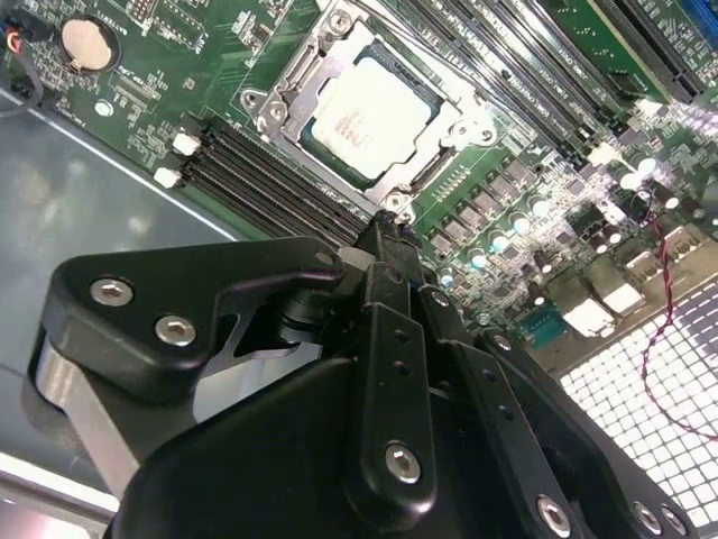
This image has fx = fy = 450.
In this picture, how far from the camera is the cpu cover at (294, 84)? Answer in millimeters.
191
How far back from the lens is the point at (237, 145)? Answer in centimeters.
21.1
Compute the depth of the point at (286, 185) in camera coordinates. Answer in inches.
8.8
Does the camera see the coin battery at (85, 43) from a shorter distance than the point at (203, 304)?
No.
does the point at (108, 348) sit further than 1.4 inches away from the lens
Yes.
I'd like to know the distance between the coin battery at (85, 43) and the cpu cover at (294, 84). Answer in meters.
0.088
